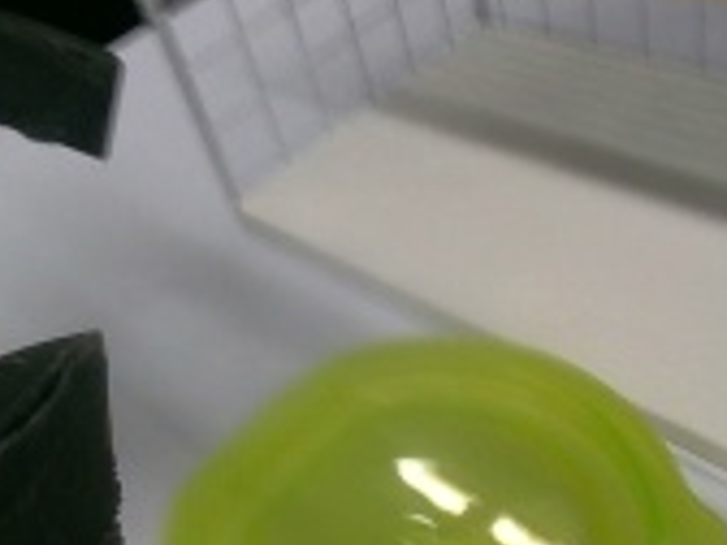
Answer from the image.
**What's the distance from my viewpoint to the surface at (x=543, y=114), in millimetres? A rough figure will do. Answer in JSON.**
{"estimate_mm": 369}

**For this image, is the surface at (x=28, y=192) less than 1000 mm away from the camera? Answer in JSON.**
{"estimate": true}

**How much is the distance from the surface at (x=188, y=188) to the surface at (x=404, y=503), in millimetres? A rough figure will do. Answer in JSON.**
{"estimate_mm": 253}

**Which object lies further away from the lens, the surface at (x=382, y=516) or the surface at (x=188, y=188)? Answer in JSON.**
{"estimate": "surface at (x=188, y=188)"}

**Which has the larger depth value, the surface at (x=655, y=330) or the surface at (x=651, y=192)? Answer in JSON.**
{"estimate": "surface at (x=651, y=192)"}

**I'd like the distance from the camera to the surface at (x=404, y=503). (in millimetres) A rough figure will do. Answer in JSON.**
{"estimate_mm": 196}

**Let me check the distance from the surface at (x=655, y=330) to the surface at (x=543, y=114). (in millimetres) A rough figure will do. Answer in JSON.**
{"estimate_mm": 126}

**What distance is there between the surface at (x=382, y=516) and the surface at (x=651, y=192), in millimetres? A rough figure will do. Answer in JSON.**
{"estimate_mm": 173}

